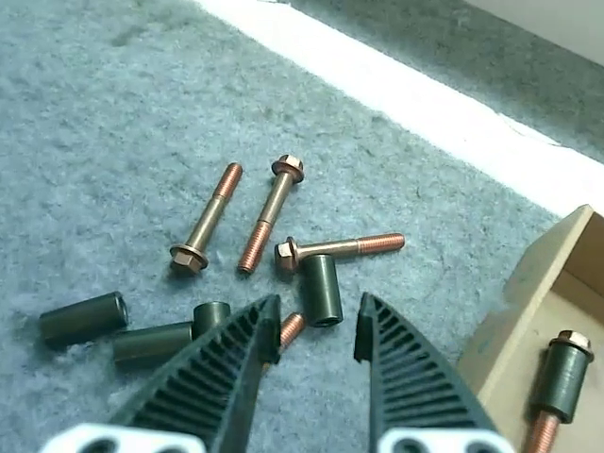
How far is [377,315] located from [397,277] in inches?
5.28

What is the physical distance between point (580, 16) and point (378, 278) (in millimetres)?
289

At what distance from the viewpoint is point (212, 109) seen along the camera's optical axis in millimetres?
285

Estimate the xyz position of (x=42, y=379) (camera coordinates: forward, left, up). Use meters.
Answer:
(0.195, 0.123, -0.070)

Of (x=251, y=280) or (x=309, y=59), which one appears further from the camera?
(x=309, y=59)

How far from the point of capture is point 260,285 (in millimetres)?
230

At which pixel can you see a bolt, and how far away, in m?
(340, 247), 0.237 m

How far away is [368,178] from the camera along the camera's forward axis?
274 millimetres

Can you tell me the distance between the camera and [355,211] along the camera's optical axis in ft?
0.854

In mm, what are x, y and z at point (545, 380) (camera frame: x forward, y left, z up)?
(213, -116, -77)

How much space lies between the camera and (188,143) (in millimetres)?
269

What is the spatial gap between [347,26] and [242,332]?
30.5 centimetres

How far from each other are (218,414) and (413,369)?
0.137 ft

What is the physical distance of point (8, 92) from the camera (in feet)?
0.885

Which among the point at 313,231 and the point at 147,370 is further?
the point at 313,231

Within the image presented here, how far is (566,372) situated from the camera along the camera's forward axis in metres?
0.209

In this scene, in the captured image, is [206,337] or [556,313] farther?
[556,313]

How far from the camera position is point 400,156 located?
11.28 inches
